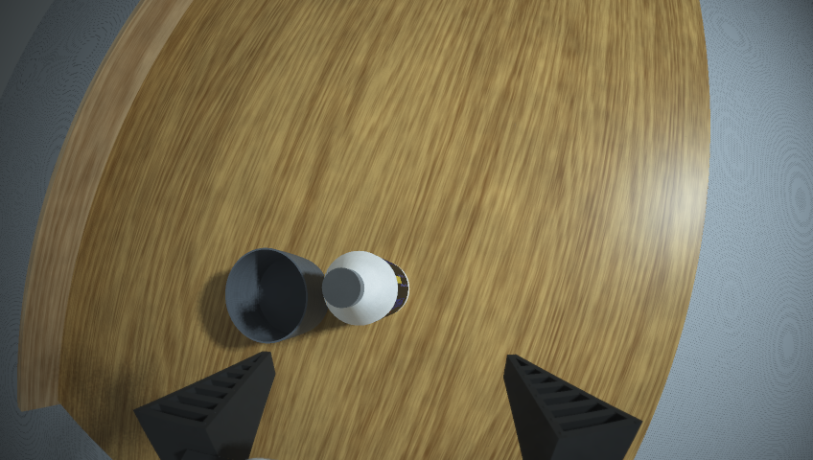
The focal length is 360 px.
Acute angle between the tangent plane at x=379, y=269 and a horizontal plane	60°
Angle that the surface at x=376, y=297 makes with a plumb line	30°
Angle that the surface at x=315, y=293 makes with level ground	89°
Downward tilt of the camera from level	79°
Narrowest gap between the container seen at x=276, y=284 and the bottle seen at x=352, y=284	3.1 cm
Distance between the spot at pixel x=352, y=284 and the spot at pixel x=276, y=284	22.0 cm
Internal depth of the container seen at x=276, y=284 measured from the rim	7.2 cm
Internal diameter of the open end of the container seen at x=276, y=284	10.0 cm
